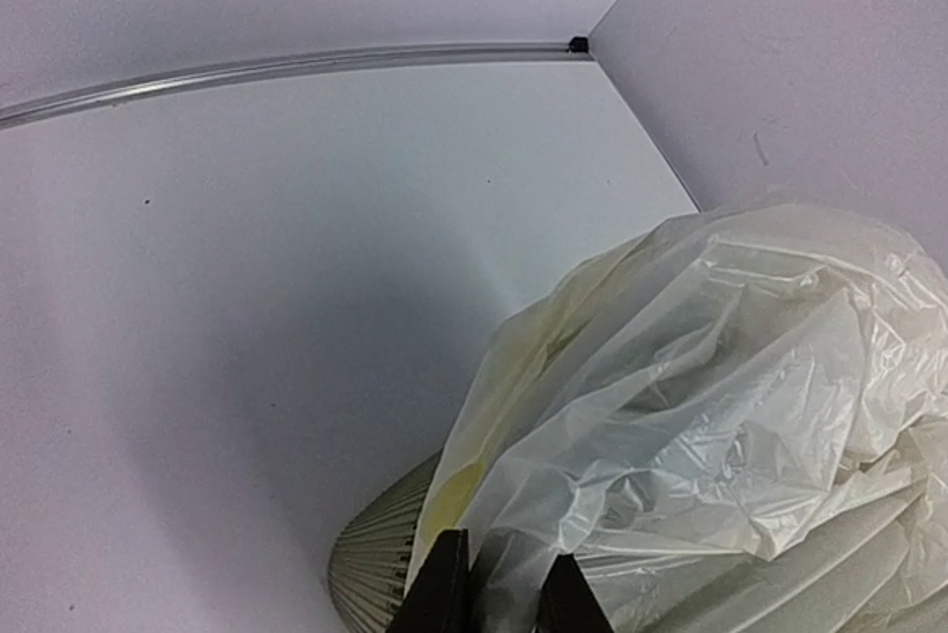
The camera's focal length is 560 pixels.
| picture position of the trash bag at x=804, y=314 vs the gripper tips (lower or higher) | higher |
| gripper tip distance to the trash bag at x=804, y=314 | 0.107 metres |
